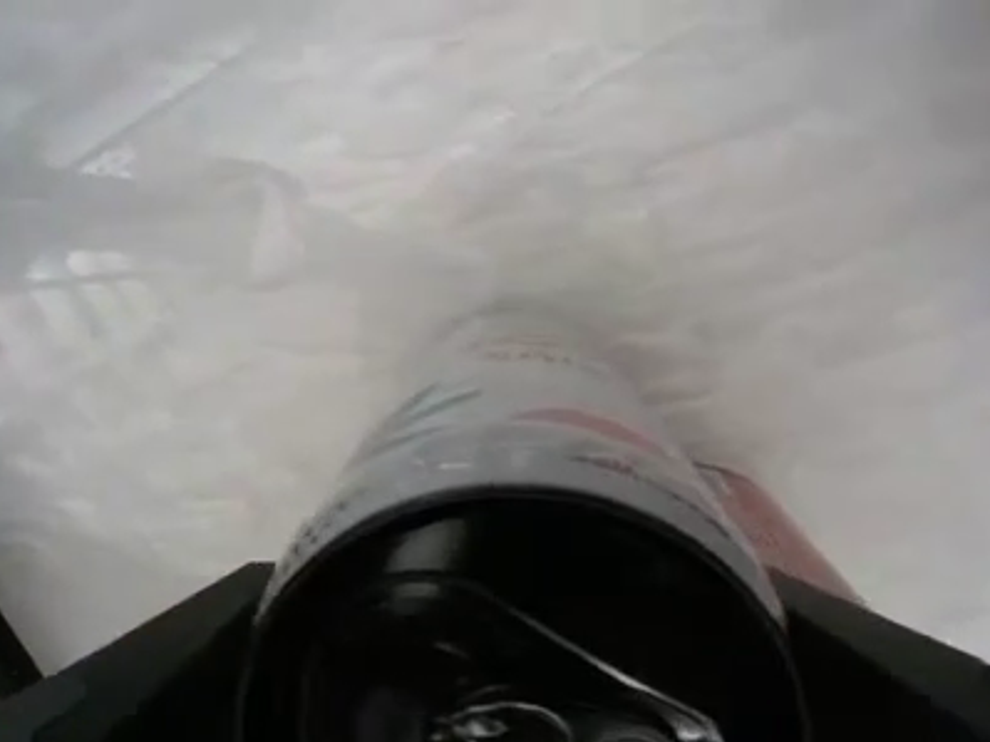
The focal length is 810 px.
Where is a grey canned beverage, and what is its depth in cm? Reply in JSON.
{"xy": [527, 723], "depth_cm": 7.8}
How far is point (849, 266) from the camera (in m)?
0.20
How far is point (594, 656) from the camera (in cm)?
7.7
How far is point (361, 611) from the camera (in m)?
0.08
